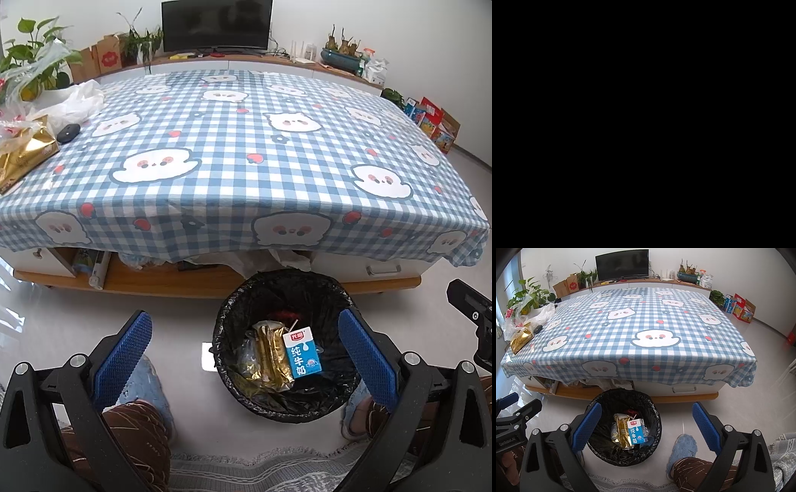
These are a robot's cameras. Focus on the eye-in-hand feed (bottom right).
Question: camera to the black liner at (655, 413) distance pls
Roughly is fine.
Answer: 38 cm

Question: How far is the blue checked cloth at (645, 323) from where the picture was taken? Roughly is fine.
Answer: 34 cm

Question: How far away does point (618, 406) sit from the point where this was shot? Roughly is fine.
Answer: 49 cm

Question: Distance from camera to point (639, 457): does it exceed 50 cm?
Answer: no

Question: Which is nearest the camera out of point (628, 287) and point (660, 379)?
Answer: point (660, 379)

